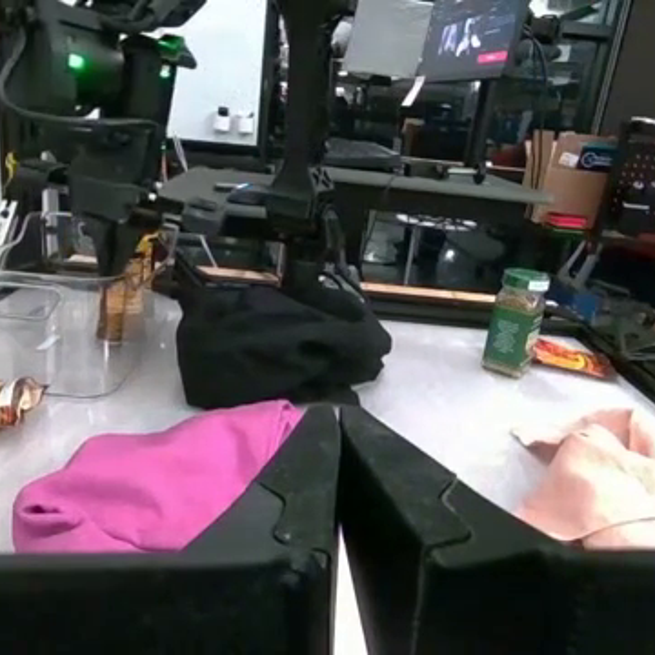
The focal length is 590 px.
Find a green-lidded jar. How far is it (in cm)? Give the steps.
Pixel: (519, 308)
Edges: (504, 374), (528, 269)
Span in the image = sqrt((528 - 504)^2 + (374 - 269)^2) = 108 px
True span ≈ 11.1 cm
Depth = focal length * true span / span in the image = 590 * 11.1 / 108 = 60.6 cm
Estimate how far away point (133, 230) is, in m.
0.502
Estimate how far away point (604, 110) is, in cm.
204.7
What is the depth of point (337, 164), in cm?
114.7
